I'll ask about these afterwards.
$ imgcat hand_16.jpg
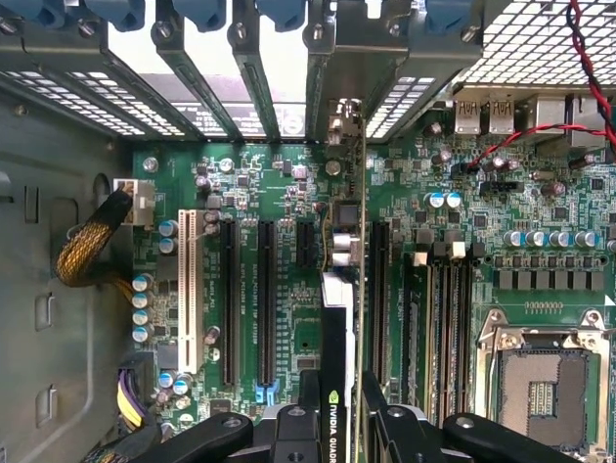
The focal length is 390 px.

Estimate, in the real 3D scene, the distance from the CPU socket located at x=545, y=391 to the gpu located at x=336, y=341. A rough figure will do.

152 millimetres

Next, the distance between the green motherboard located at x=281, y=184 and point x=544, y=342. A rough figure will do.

173 millimetres

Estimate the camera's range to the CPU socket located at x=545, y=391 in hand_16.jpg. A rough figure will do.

215 millimetres

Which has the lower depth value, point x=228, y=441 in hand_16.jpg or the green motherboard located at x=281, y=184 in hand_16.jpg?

point x=228, y=441 in hand_16.jpg

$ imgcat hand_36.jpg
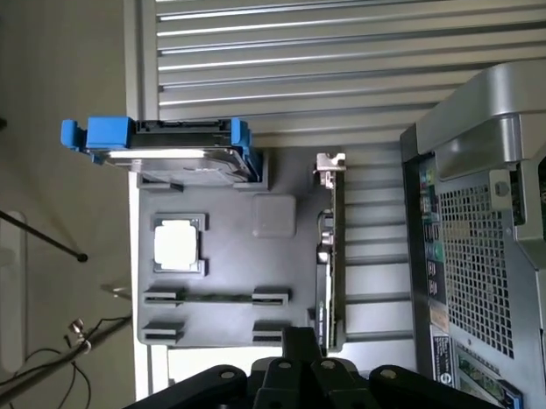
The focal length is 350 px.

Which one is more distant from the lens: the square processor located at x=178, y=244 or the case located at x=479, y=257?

the square processor

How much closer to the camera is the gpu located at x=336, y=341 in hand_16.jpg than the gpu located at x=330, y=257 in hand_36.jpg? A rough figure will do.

137 millimetres

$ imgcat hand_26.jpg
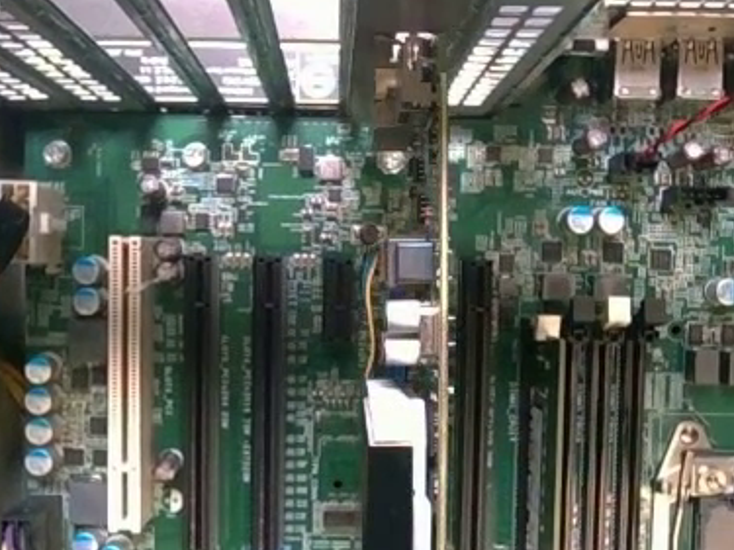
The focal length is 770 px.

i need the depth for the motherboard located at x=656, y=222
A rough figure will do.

238 millimetres

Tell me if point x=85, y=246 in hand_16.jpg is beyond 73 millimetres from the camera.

yes

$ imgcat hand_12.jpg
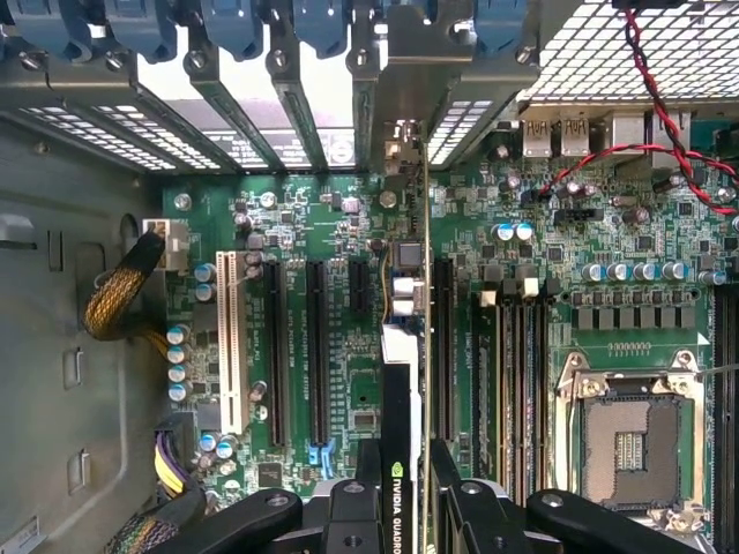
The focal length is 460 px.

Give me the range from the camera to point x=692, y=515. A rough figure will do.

230 millimetres

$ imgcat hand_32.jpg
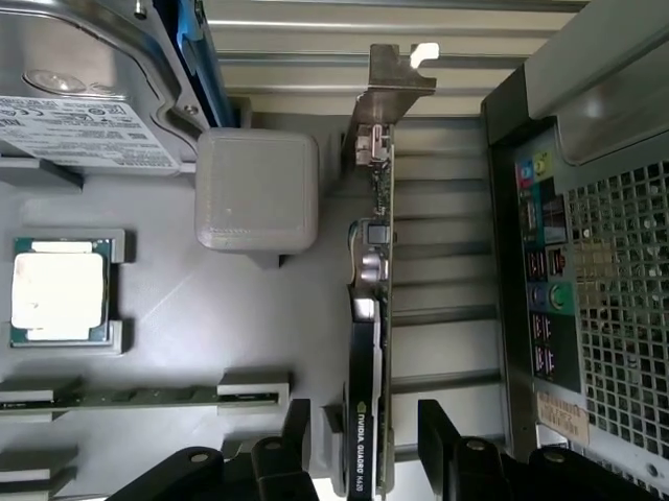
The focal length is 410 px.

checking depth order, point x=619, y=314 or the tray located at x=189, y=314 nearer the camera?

point x=619, y=314

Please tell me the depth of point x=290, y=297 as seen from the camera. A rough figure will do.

232 millimetres

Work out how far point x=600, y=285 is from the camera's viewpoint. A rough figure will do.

180 millimetres

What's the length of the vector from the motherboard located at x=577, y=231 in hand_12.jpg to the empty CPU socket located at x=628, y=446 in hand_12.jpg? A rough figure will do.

112 millimetres

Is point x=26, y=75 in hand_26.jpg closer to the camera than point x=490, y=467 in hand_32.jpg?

no

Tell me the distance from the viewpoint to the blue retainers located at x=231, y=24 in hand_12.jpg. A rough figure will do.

100 millimetres

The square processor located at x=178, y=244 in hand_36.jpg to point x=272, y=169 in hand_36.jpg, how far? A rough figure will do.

124 millimetres

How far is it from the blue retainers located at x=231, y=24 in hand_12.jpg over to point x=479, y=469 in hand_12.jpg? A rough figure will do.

215 millimetres

